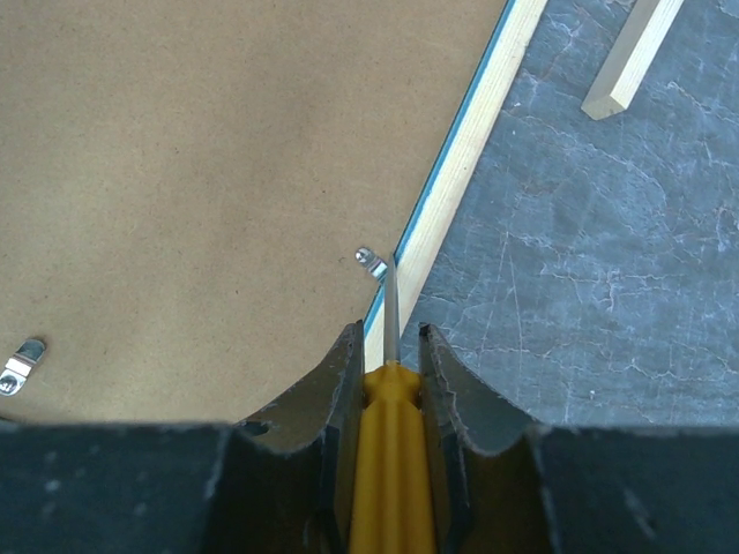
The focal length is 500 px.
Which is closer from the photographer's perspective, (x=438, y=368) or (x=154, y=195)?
(x=438, y=368)

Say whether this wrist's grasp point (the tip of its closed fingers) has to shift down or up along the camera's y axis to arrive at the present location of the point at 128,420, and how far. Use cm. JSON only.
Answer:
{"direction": "down", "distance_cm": 3.9}

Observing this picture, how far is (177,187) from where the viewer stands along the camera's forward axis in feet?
0.657

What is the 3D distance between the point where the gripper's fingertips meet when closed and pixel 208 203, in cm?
10.1

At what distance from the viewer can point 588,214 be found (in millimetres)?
260

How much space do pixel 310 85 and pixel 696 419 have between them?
285mm

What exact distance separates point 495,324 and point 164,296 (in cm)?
15.3

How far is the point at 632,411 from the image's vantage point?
27.2 cm

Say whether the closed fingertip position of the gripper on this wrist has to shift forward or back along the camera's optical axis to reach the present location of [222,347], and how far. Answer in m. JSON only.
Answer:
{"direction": "forward", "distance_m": 0.058}

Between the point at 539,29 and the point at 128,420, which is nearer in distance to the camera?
the point at 128,420

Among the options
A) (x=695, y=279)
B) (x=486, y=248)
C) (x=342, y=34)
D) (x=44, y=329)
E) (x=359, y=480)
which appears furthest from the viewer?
(x=695, y=279)

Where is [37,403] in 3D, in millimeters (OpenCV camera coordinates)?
(-123, 47, 192)

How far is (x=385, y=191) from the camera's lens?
22.1cm

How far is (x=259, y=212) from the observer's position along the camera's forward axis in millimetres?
208

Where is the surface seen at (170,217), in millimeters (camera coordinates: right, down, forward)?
(-78, -23, 200)

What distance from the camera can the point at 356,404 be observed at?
0.310 ft

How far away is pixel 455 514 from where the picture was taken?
5.8 centimetres

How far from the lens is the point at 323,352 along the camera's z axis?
21.8cm

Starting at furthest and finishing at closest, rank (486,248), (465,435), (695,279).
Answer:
(695,279) → (486,248) → (465,435)

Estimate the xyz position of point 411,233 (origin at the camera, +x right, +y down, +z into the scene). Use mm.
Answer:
(19, -19, 221)

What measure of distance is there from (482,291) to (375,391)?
148mm

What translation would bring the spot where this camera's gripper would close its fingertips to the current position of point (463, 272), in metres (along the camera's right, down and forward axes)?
(0.039, -0.019, 0.094)

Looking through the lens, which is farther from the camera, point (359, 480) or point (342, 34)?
point (342, 34)

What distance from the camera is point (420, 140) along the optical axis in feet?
0.736

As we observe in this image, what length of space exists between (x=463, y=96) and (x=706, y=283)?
186 millimetres

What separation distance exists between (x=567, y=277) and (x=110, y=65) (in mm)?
227

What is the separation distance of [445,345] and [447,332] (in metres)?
0.124
